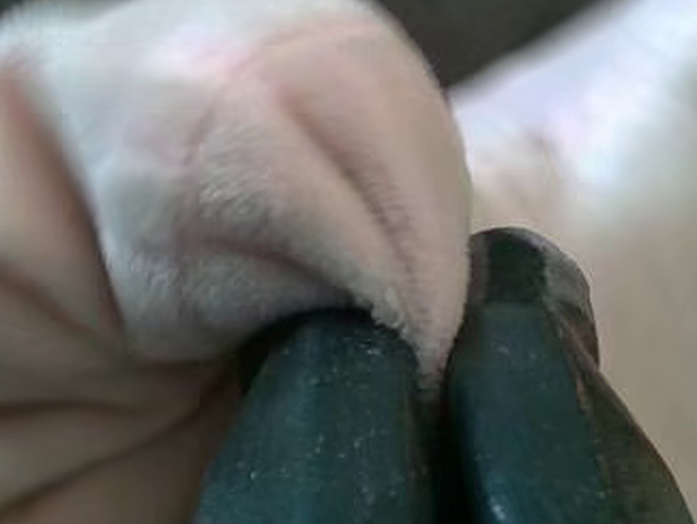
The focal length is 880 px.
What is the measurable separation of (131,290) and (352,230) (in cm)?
2.1

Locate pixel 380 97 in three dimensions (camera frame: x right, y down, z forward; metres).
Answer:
(0.003, -0.014, 0.074)

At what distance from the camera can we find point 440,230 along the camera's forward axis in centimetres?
7.3

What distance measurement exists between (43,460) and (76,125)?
3.8 cm

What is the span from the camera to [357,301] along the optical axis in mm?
70

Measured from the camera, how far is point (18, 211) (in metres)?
0.077

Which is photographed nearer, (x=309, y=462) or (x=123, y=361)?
(x=309, y=462)

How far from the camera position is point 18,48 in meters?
0.080

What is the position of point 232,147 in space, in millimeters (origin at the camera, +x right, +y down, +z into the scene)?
(-9, -9, 68)

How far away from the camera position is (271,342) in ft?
0.241

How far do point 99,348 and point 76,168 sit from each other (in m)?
0.019

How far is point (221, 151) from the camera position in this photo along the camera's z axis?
68 mm

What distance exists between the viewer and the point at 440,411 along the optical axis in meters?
0.070

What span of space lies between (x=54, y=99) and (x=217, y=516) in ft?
0.132

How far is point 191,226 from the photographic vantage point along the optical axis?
0.231 ft

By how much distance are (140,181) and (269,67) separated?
0.047ft

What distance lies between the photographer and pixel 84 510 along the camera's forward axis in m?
0.096

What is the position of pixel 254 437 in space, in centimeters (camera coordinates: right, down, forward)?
(-0.7, 1.3, 6.3)
